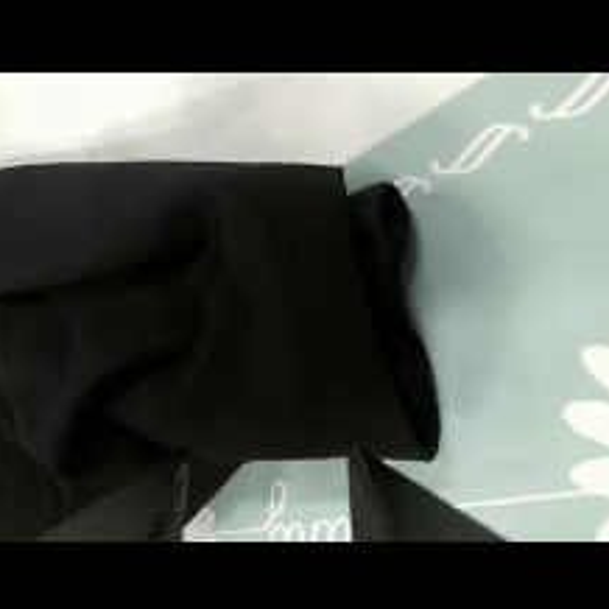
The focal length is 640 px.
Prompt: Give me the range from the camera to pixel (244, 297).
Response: approximately 264 mm

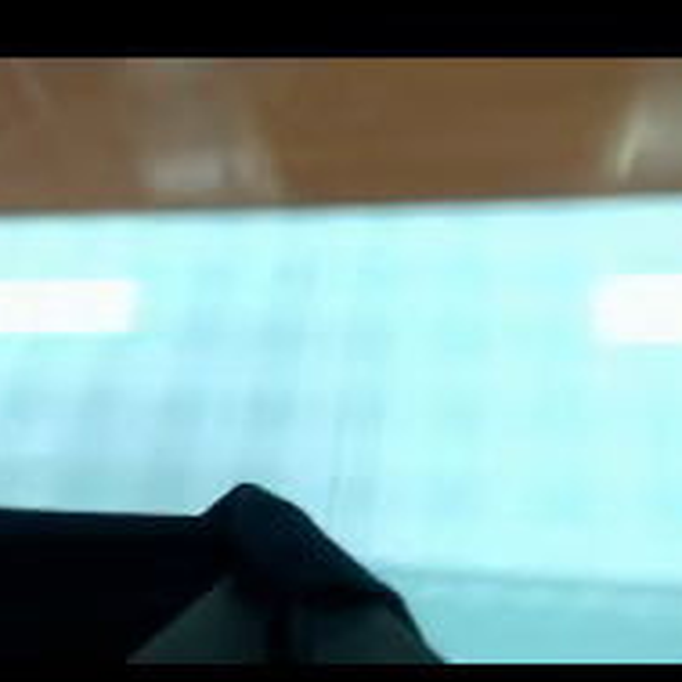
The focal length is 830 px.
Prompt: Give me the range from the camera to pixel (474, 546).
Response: approximately 585 mm

